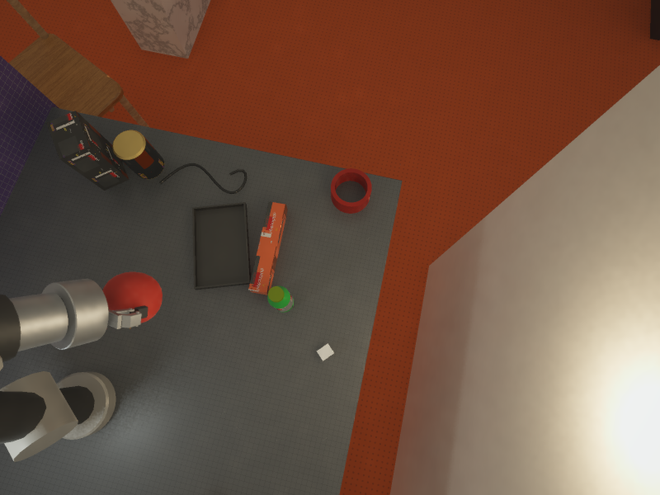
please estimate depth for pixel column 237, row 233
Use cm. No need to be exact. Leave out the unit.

93

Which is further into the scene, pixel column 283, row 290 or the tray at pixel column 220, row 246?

tray at pixel column 220, row 246

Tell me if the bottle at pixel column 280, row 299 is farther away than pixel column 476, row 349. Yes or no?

no

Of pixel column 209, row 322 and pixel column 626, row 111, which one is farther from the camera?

pixel column 209, row 322

